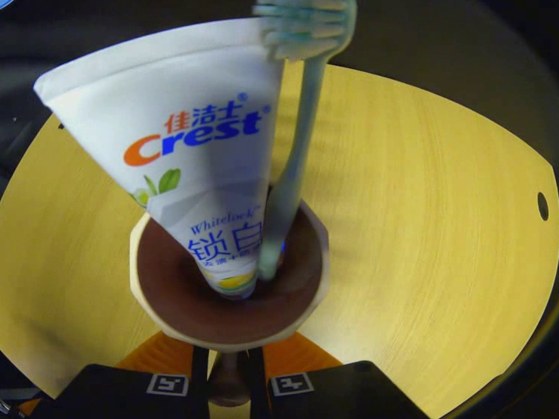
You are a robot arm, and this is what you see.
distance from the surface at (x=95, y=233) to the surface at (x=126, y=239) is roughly 5 cm
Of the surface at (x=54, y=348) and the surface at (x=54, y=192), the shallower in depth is the surface at (x=54, y=348).
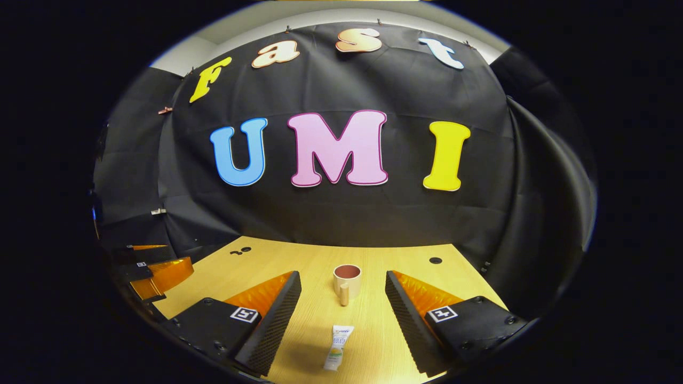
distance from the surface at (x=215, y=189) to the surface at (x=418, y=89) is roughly 104 cm
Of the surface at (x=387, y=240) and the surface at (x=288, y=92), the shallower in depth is the surface at (x=288, y=92).
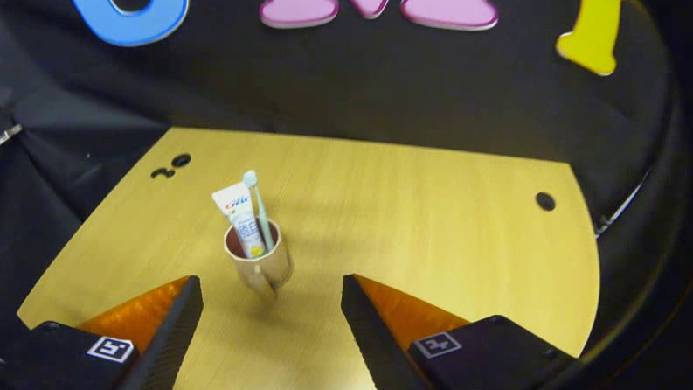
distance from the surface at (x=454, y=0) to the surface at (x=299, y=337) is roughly 55 cm
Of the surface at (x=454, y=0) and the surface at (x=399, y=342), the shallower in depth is the surface at (x=399, y=342).
